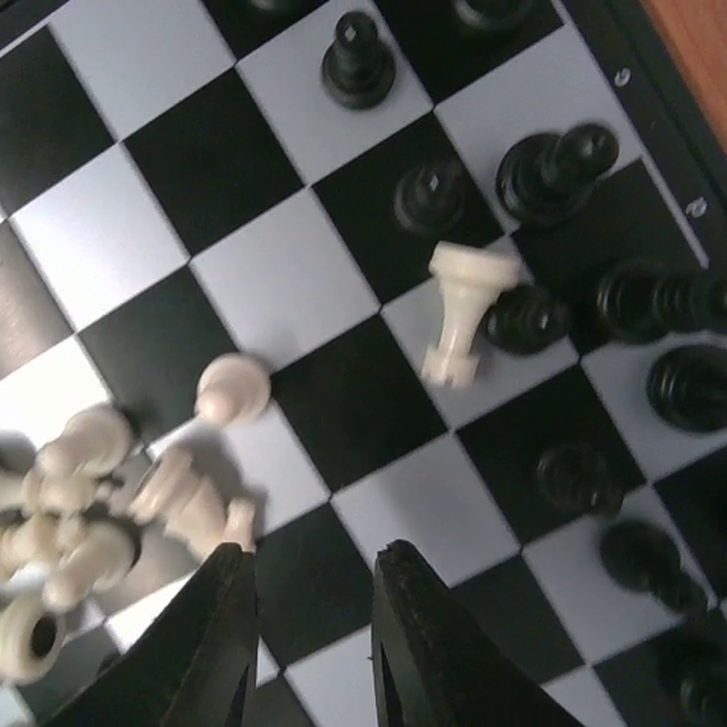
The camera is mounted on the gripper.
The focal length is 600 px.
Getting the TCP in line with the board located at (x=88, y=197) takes 5cm left and 5cm up.
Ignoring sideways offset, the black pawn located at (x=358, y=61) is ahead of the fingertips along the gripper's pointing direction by 5cm.
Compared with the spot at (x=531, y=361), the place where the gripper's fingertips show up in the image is lower.
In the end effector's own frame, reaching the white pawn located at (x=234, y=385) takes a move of 2cm left, 2cm up and 4cm forward.
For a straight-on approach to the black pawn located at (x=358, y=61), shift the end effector 1cm right and 7cm up.
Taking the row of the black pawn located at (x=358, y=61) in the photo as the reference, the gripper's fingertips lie below it.
